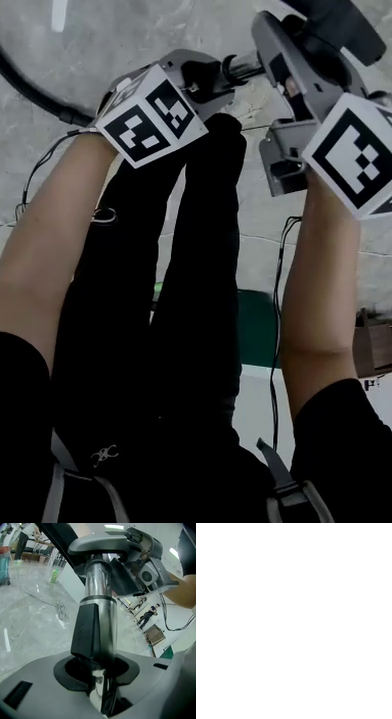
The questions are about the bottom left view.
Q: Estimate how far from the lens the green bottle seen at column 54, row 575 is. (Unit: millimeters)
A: 609mm
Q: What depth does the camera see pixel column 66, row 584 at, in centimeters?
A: 74.2cm
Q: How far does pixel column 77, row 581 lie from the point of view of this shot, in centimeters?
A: 63.2cm
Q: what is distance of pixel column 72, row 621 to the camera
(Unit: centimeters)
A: 49.4cm
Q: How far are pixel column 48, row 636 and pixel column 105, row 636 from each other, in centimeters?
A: 40.5cm
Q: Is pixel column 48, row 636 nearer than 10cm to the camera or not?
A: no
